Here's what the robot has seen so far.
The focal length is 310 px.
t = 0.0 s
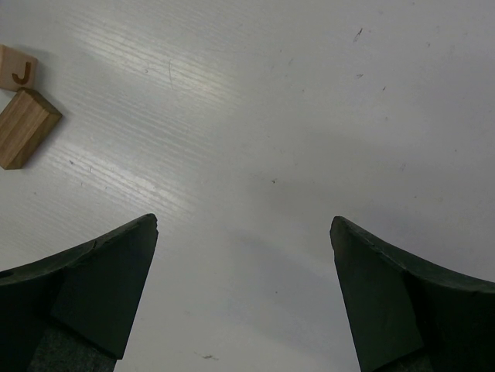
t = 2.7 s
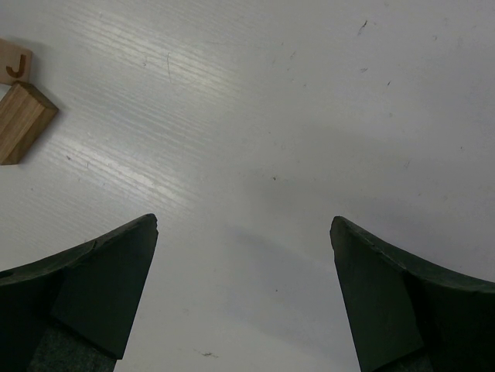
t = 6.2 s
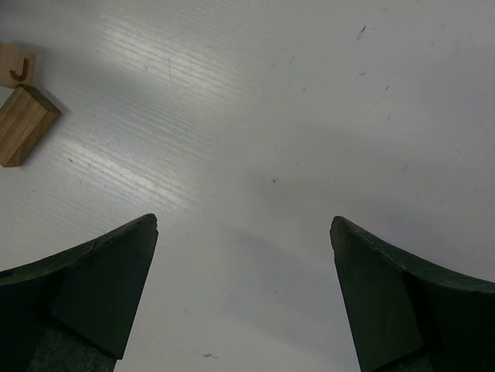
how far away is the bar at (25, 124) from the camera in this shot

about 8.9 in

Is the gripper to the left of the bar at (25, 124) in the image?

no

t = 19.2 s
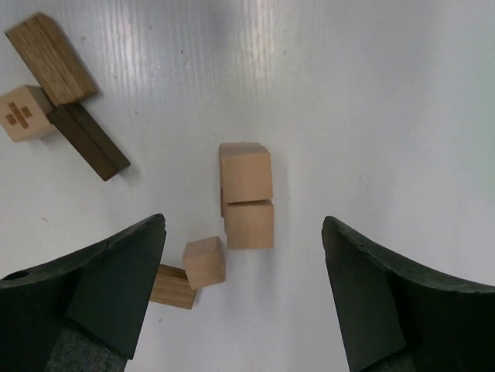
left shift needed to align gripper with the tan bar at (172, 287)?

yes

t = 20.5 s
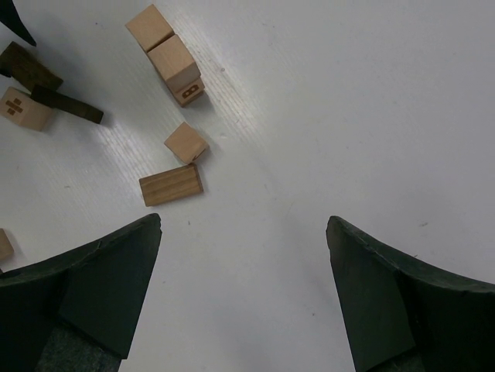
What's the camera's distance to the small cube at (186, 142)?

about 11.7 in

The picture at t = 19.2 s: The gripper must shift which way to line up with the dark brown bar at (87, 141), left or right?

left

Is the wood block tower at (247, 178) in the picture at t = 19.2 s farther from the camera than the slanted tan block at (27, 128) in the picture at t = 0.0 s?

no

